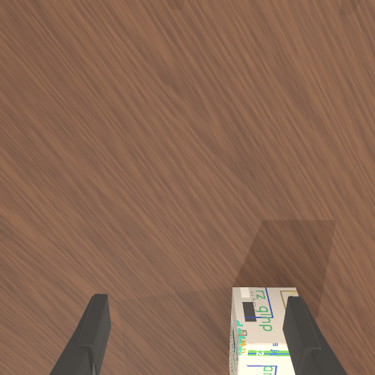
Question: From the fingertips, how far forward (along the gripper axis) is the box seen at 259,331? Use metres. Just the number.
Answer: 0.054

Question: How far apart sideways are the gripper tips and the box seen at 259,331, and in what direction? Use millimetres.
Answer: right: 42

